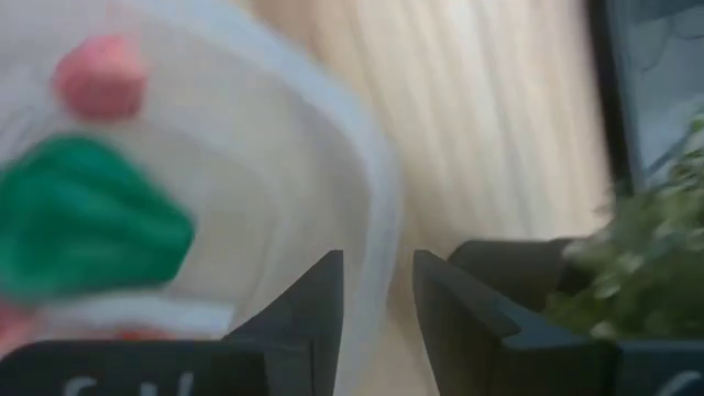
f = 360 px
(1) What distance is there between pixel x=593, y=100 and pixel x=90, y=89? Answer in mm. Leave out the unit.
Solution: 363
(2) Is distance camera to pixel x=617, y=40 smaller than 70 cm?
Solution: yep
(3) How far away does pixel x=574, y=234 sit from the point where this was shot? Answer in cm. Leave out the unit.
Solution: 31.4
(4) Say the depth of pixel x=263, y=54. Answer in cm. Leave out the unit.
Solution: 16.3
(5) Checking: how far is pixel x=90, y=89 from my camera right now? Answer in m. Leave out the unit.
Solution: 0.114
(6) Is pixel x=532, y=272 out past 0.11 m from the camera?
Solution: yep
